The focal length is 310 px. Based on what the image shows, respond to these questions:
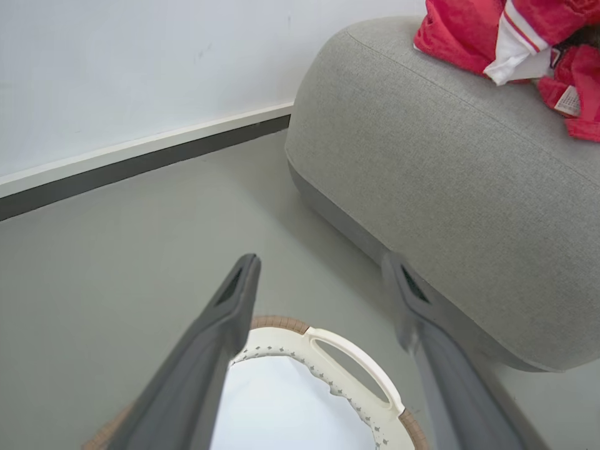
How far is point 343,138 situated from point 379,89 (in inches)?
3.15

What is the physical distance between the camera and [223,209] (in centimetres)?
58.8

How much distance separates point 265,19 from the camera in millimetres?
577

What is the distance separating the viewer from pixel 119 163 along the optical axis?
21.51 inches

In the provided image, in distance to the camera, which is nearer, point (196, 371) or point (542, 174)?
point (196, 371)

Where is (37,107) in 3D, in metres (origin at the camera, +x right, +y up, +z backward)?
(-0.353, 0.159, -0.415)

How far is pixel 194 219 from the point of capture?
21.87 inches

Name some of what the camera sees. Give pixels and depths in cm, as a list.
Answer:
- seat (476, 175): 33.9 cm
- clothing (594, 100): 29.0 cm

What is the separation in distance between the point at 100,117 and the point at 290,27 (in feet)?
1.319

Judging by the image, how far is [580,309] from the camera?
311 millimetres

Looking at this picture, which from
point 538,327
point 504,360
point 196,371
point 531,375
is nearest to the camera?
point 196,371

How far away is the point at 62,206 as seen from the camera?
0.506m

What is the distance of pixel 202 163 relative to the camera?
661mm

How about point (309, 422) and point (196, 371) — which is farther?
point (309, 422)

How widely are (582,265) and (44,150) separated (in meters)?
0.708

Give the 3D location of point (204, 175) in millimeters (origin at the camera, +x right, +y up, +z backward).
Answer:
(-196, 101, -639)

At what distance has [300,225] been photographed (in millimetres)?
606

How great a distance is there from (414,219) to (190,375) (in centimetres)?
39.0
